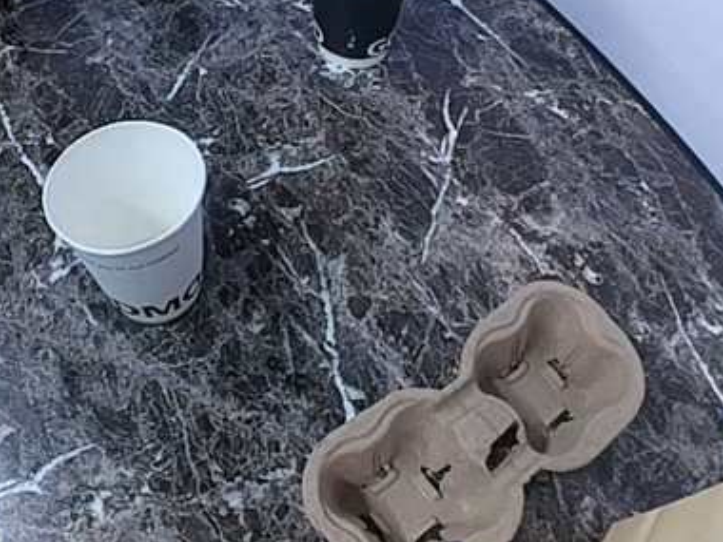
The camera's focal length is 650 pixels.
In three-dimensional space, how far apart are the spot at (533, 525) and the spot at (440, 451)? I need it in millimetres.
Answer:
78 mm or so.
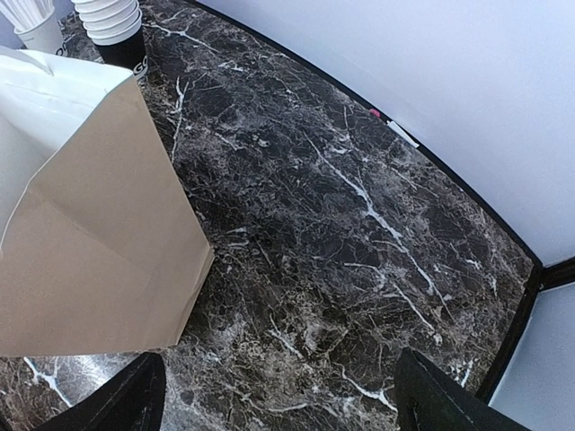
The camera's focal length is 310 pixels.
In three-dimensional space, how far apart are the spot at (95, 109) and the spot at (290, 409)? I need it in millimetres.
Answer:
329 mm or so.
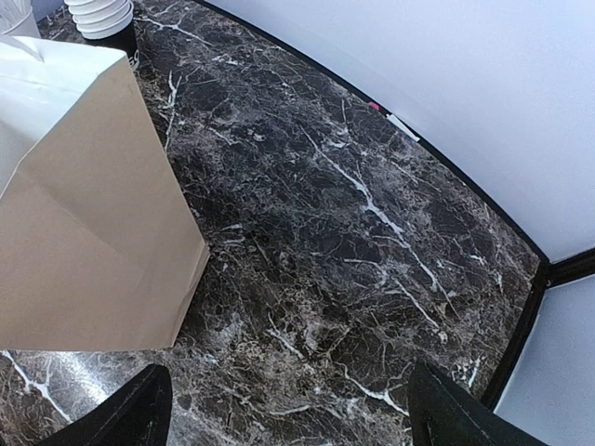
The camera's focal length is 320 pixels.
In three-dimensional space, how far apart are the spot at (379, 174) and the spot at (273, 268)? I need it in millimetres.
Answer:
192 mm or so.
